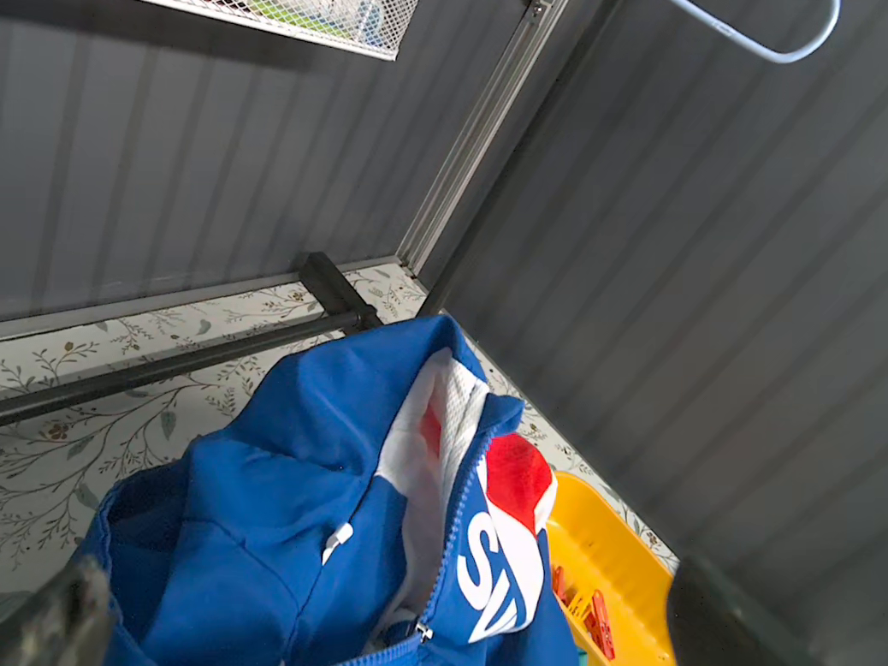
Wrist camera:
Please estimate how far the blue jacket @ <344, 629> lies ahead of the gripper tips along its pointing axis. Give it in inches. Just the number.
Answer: 4.0
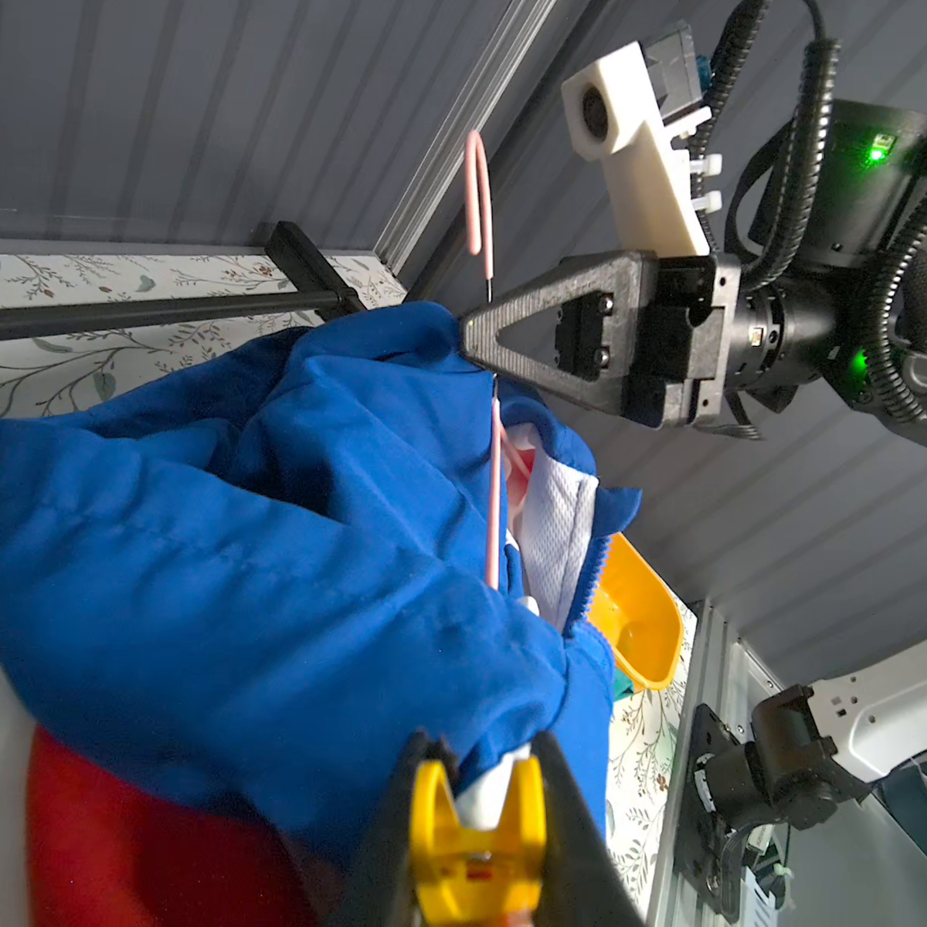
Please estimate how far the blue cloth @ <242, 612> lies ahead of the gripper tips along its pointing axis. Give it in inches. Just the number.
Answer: 1.1
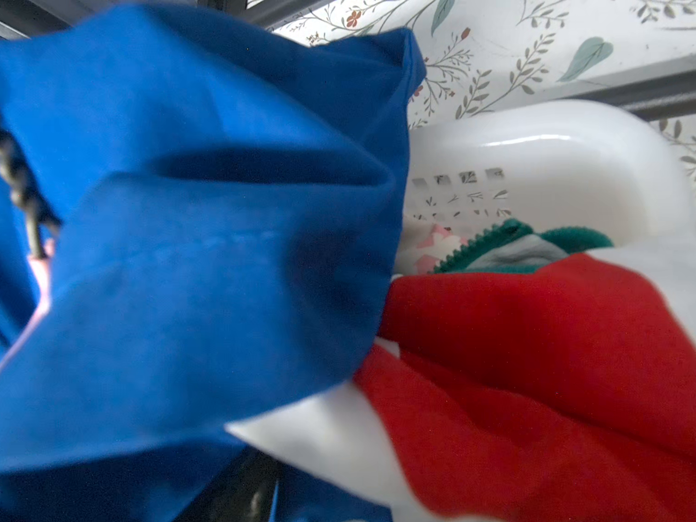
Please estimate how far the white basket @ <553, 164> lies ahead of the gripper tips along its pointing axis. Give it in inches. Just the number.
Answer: 2.3
